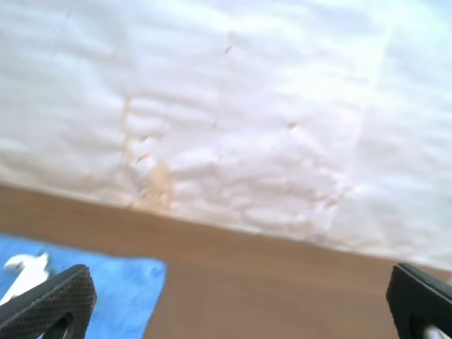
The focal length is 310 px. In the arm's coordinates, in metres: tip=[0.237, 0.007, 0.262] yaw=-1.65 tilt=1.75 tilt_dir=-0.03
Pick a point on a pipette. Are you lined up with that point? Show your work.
Pipette: pixel (25, 273)
Going straight down, the gripper lands: below the picture
Offset right in the picture ≈ -0.243 m
Offset up in the picture ≈ 0.245 m
Picture right, in the arm's axes = (cos(yaw), sin(yaw)) = (cos(-1.65), sin(-1.65)) = (-0.079, -0.997)
Picture up, in the arm's axes = (-sin(yaw), cos(yaw)) = (0.997, -0.079)
Move = offset right * picture right + offset up * picture up = -0.243 * (-0.079, -0.997) + 0.245 * (0.997, -0.079) = (0.263, 0.223) m
New position = tip + move = (0.237, 0.007) + (0.263, 0.223) = (0.500, 0.230) m
Length of the move = sqrt(0.263^2 + 0.223^2) = 0.345 m
Lined up (within 0.02 m)? 0.345 >= 0.02, so no
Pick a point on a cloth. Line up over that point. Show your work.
Cloth: pixel (118, 282)
Going straight down, the gripper lands: below the picture
Offset right in the picture ≈ -0.136 m
Offset up in the picture ≈ 0.292 m
Picture right, in the arm's axes = (cos(yaw), sin(yaw)) = (cos(-1.65), sin(-1.65)) = (-0.079, -0.997)
Picture up, in the arm's axes = (-sin(yaw), cos(yaw)) = (0.997, -0.079)
Move = offset right * picture right + offset up * picture up = -0.136 * (-0.079, -0.997) + 0.292 * (0.997, -0.079) = (0.302, 0.113) m
New position = tip + move = (0.237, 0.007) + (0.302, 0.113) = (0.539, 0.120) m
Length of the move = sqrt(0.302^2 + 0.113^2) = 0.322 m
Lined up already (within 0.02 m)? 0.322 >= 0.02, so no
